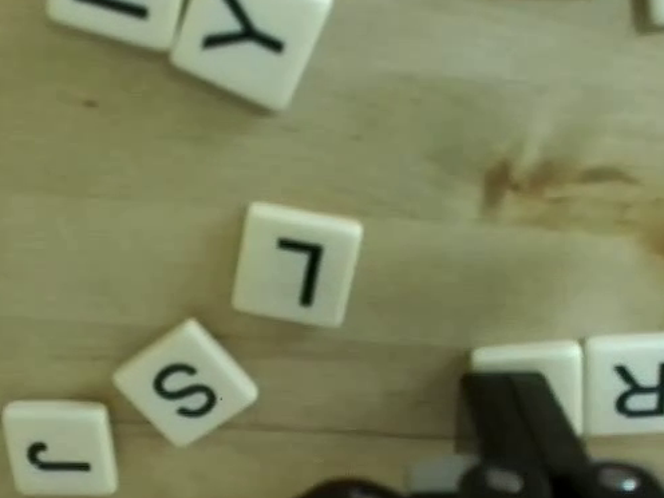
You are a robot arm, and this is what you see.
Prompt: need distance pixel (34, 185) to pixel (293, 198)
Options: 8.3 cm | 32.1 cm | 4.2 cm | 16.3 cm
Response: 4.2 cm

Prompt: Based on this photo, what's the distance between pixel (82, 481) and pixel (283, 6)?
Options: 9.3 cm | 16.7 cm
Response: 9.3 cm

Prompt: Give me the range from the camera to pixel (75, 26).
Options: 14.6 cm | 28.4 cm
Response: 14.6 cm

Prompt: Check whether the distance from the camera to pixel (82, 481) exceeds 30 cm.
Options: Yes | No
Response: No

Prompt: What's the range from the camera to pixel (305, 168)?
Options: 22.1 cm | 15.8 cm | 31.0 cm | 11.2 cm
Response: 15.8 cm

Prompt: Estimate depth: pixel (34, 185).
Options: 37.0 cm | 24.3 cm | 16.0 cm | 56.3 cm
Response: 16.0 cm

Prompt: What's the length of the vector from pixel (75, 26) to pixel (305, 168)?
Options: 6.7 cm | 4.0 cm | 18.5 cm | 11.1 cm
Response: 4.0 cm

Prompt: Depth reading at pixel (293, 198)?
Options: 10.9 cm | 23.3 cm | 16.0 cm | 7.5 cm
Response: 16.0 cm

